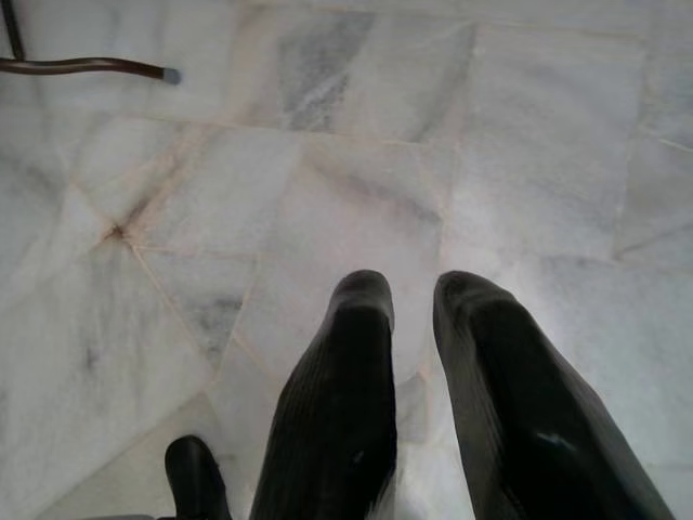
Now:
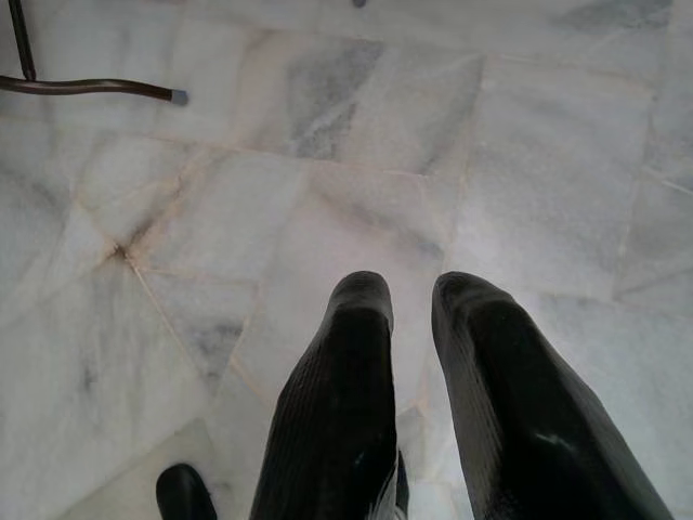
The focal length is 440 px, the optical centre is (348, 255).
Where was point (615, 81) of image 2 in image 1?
[609, 43]
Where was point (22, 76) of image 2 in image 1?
[11, 56]
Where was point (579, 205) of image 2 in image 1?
[576, 167]
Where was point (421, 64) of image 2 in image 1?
[413, 33]
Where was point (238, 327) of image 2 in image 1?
[238, 301]
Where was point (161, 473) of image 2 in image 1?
[169, 446]
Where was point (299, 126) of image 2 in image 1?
[292, 100]
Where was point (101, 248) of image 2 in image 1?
[98, 229]
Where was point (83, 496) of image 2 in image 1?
[91, 473]
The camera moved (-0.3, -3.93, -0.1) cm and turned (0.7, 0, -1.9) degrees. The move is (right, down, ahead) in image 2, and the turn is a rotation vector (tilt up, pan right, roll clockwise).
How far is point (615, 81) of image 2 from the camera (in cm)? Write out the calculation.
Same point in image 1: (609, 43)
Lens distortion: small
With the camera's turn undone = (609, 43) rotated by (-0.7, 0, 1.9) degrees = (614, 58)
Disparity in y = 58 - 81 = -23 px
Pixels from centre = 58 - 255 = -197 px
Depth = (focal length × move down - pixels from centre × move ahead) / disparity = (440 × (-3.93) - (-197) × (-0.1)) / (-23) = (-1729.2 - 19.7) / (-23) = -1748.9 / (-23) = 76.0 cm
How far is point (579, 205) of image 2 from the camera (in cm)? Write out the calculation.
Same point in image 1: (576, 167)
Lens distortion: small
With the camera's turn undone = (576, 167) rotated by (-0.7, 0, 1.9) degrees = (578, 180)
Disparity in y = 180 - 205 = -25 px
Pixels from centre = 180 - 255 = -75 px
Depth = (focal length × move down - pixels from centre × move ahead) / disparity = (440 × (-3.93) - (-75) × (-0.1)) / (-25) = (-1729.2 - 7.5) / (-25) = -1736.7 / (-25) = 69.5 cm
